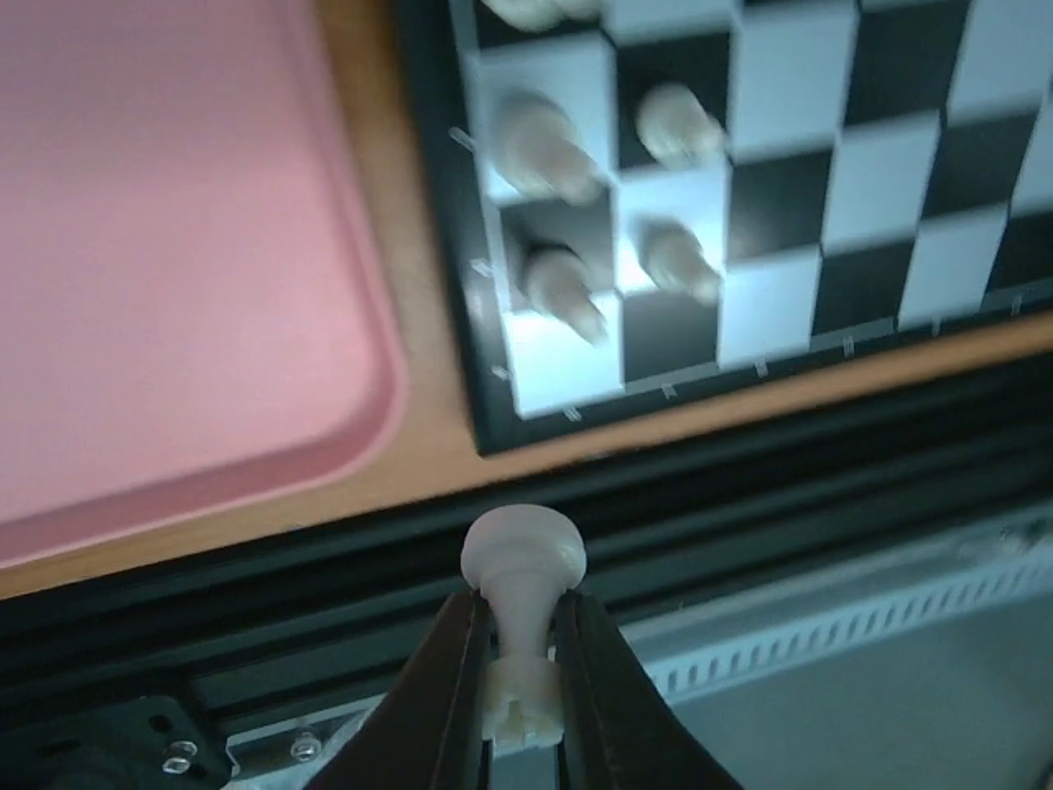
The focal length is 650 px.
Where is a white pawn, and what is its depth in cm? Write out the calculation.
Position in the image: (681, 135)
Opposite edges: (649, 152), (701, 107)
Apparent size = √((701 - 649)² + (152 - 107)²) = 69 px
Real size ≈ 1.5 cm
Depth = focal length × real size / apparent size = 650 × 1.5 / 69 = 14.1 cm
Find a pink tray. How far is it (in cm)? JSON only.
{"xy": [203, 357], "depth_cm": 17.2}
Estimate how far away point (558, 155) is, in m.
0.131
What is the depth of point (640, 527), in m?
0.256
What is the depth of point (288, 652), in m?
0.244
